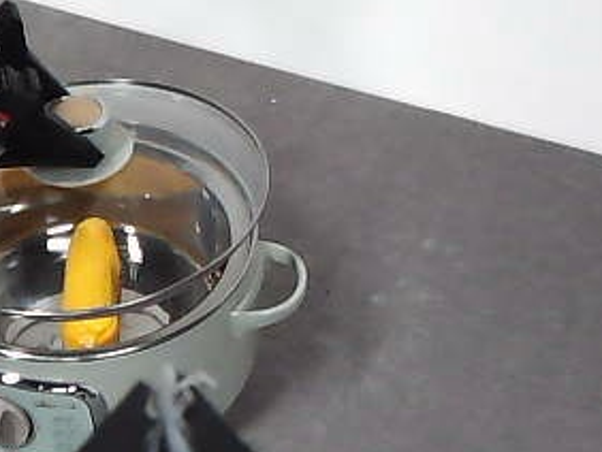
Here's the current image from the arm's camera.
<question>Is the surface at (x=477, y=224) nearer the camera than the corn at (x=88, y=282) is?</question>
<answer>No.</answer>
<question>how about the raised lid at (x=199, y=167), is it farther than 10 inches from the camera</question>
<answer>Yes.</answer>
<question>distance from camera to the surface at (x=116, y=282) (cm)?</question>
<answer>65.7 centimeters.</answer>
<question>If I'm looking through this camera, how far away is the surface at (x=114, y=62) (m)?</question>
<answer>0.997 meters.</answer>
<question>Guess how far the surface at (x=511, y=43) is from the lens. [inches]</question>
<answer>36.2 inches.</answer>
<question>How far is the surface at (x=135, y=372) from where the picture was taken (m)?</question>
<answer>0.552 meters.</answer>
